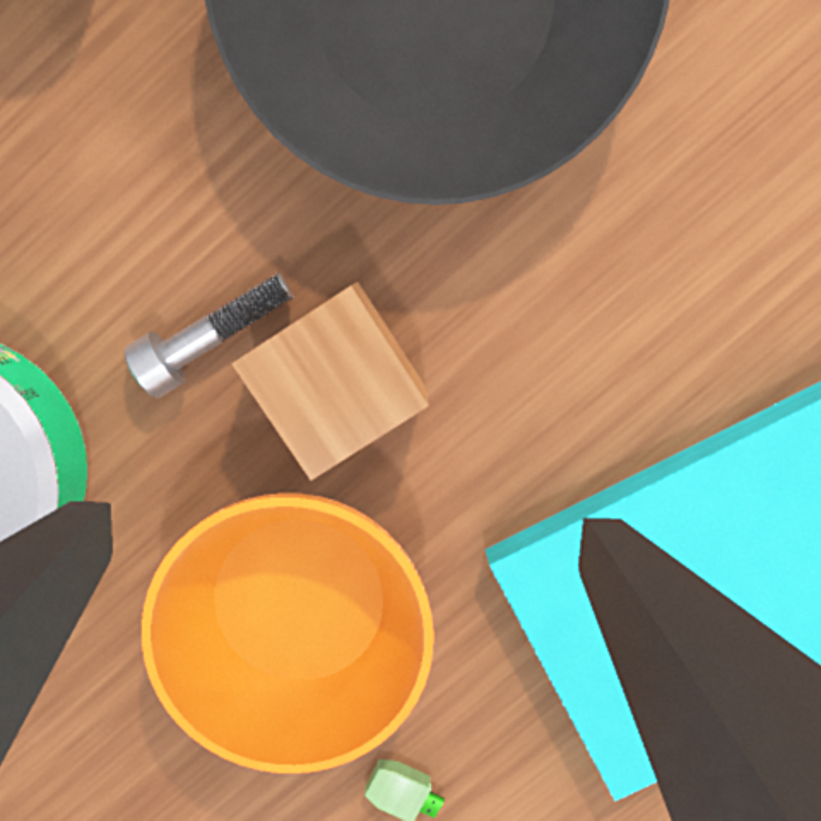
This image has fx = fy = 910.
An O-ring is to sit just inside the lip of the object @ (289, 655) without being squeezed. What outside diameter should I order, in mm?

81

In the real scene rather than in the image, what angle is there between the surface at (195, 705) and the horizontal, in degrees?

77

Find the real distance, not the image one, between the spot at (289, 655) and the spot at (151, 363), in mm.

107

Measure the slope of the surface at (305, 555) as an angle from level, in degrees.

0

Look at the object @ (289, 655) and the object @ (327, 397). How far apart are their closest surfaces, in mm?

6

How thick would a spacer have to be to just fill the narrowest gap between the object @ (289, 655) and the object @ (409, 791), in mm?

31

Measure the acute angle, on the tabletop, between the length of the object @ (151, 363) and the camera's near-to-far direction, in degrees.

63

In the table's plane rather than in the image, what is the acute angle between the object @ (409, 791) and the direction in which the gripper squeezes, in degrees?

24

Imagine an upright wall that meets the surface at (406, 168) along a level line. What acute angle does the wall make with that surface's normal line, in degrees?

49

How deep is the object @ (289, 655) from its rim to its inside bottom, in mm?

30

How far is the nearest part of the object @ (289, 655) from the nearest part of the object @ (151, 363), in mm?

42

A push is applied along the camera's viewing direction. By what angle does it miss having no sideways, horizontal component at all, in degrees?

10

